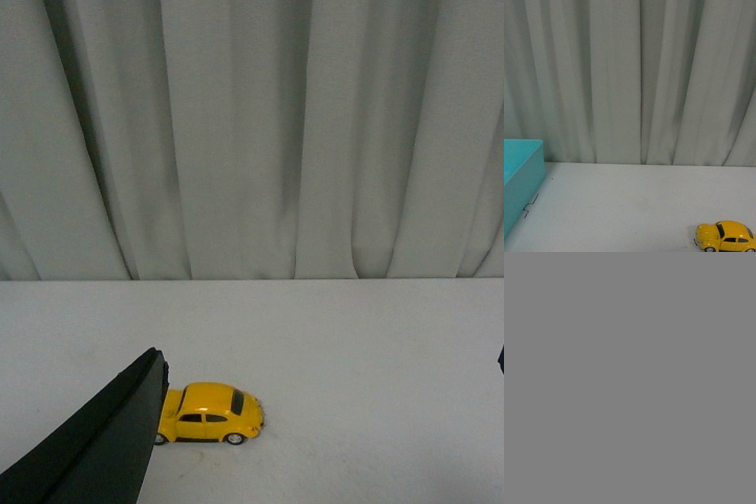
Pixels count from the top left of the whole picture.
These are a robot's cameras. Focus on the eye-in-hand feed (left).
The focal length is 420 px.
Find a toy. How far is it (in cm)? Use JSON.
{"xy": [209, 412], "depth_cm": 35.8}
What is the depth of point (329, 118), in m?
0.43
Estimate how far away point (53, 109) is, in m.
0.44
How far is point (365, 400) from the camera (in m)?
0.42
